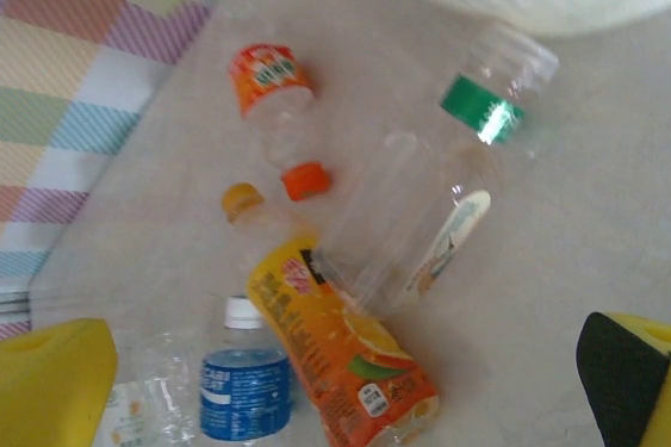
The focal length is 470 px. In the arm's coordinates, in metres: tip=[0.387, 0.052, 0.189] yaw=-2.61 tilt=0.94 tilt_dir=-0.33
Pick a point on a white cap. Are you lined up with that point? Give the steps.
White cap: pixel (242, 316)
Spot straight below the gripper: (592, 290)
Offset right in the image ≈ -0.218 m
Offset up in the image ≈ -0.023 m
Image right, in the arm's axes = (cos(yaw), sin(yaw)) = (cos(-2.61), sin(-2.61)) = (-0.862, -0.507)
Image up, in the arm's axes = (-sin(yaw), cos(yaw)) = (0.507, -0.862)
Move = offset right × image right + offset up × image up = -0.218 × (-0.862, -0.507) + (-0.023) × (0.507, -0.862) = (0.176, 0.130) m
New position = tip + move = (0.387, 0.052) + (0.176, 0.130) = (0.563, 0.182) m
Length of the move = √(0.176² + 0.130²) = 0.219 m
Lined up (within 0.02 m)? 0.219 ≥ 0.02, so no
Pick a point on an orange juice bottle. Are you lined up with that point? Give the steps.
Orange juice bottle: pixel (374, 399)
Spot straight below the gripper: (592, 290)
Offset right in the image ≈ -0.091 m
Offset up in the image ≈ -0.053 m
Image right, in the arm's axes = (cos(yaw), sin(yaw)) = (cos(-2.61), sin(-2.61)) = (-0.862, -0.507)
Image up, in the arm's axes = (-sin(yaw), cos(yaw)) = (0.507, -0.862)
Move = offset right × image right + offset up × image up = -0.091 × (-0.862, -0.507) + (-0.053) × (0.507, -0.862) = (0.052, 0.092) m
New position = tip + move = (0.387, 0.052) + (0.052, 0.092) = (0.439, 0.144) m
Length of the move = √(0.052² + 0.092²) = 0.106 m
Lined up (within 0.02 m)? 0.106 ≥ 0.02, so no
